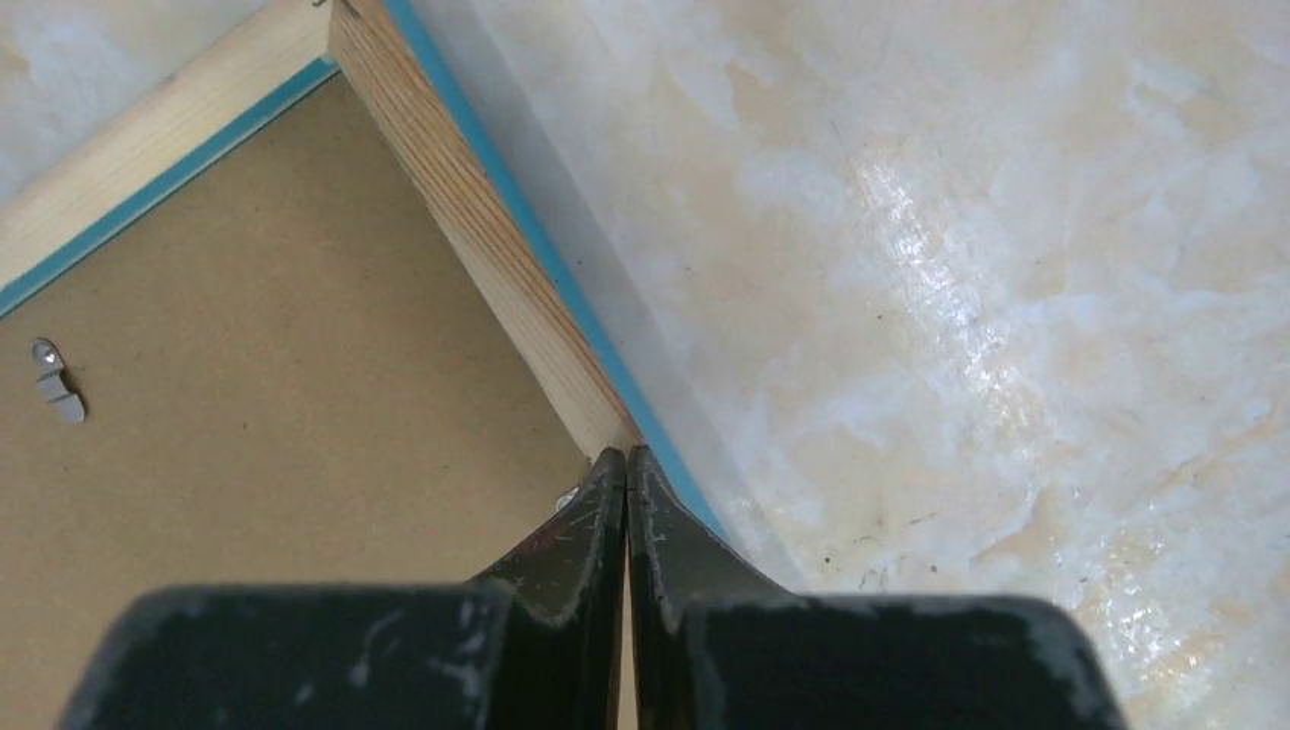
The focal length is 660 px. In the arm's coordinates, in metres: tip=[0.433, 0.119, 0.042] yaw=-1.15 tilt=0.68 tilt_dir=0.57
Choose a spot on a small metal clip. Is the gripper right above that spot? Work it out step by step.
Small metal clip: at (50, 387)
Where the gripper would land: (639, 434)
Error right in the image: about -0.158 m
Error up in the image: about 0.009 m
Image right, in the arm's axes = (cos(yaw), sin(yaw)) = (cos(-1.15), sin(-1.15)) = (0.408, -0.913)
Image up, in the arm's axes = (-sin(yaw), cos(yaw)) = (0.913, 0.408)
Move = error right * image right + error up * image up = -0.158 * (0.408, -0.913) + 0.009 * (0.913, 0.408) = (-0.056, 0.148) m
Goal = tip + move = (0.433, 0.119) + (-0.056, 0.148) = (0.377, 0.267) m
Distance to move = sqrt((-0.056)^2 + 0.148^2) = 0.158 m
Lined up (within 0.02 m)? 0.158 >= 0.02, so no
